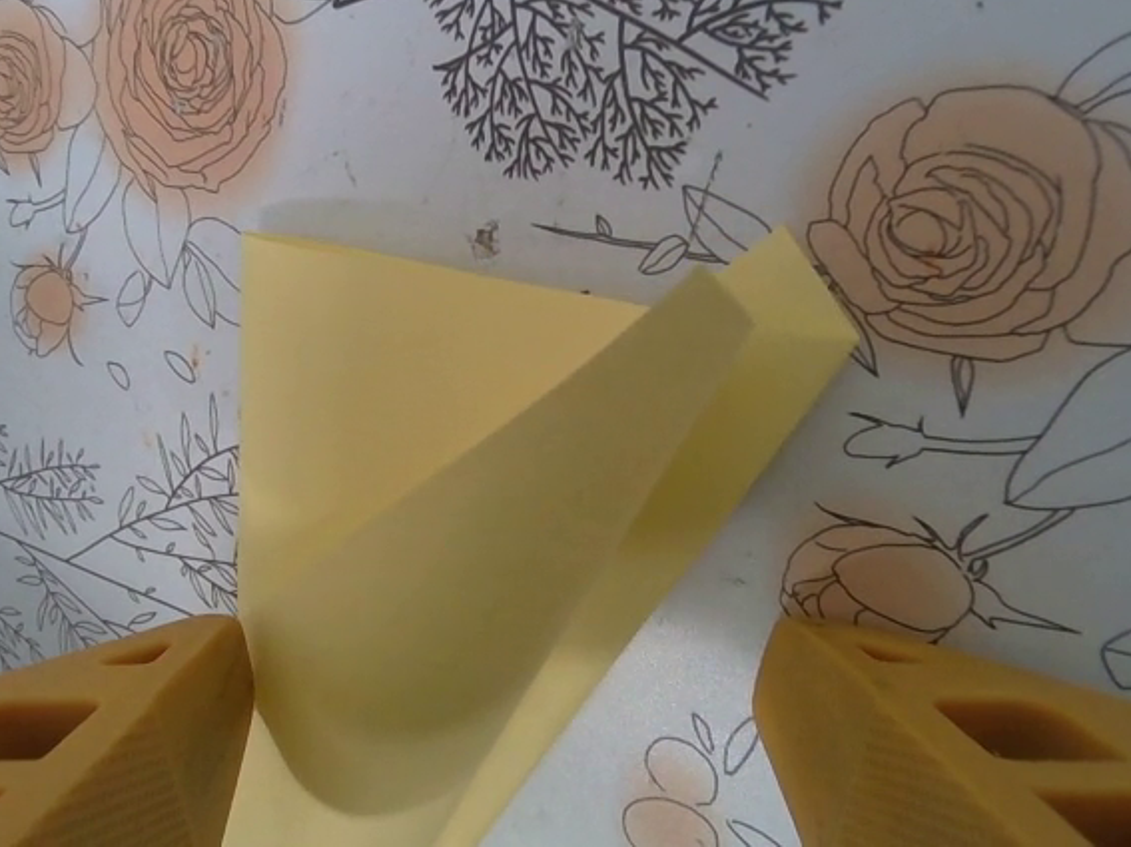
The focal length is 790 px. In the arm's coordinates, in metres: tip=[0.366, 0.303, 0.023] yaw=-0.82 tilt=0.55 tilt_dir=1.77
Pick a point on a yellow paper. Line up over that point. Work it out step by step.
Yellow paper: pixel (493, 467)
Where the gripper would land: (543, 625)
Offset right in the image ≈ -0.007 m
Offset up in the image ≈ 0.020 m
Image right, in the arm's axes = (cos(yaw), sin(yaw)) = (cos(-0.82), sin(-0.82)) = (0.682, -0.731)
Image up, in the arm's axes = (-sin(yaw), cos(yaw)) = (0.731, 0.682)
Move = offset right · image right + offset up · image up = -0.007 · (0.682, -0.731) + 0.020 · (0.731, 0.682) = (0.010, 0.019) m
New position = tip + move = (0.366, 0.303) + (0.010, 0.019) = (0.376, 0.322) m
Distance to move = √(0.010² + 0.019²) = 0.021 m
Lined up before the move (within 0.02 m)? 0.021 ≥ 0.02, so no
